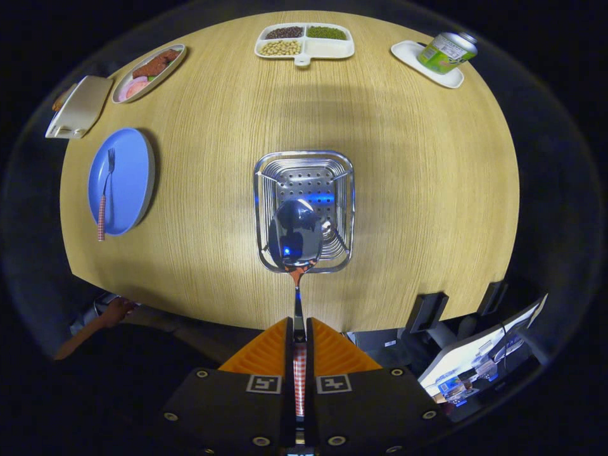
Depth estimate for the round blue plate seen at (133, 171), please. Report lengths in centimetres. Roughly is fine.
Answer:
24
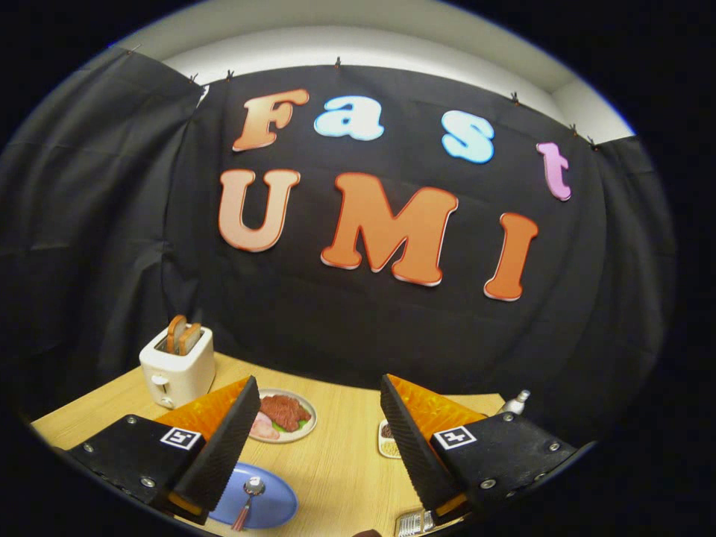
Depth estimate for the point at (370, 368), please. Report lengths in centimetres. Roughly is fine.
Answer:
78
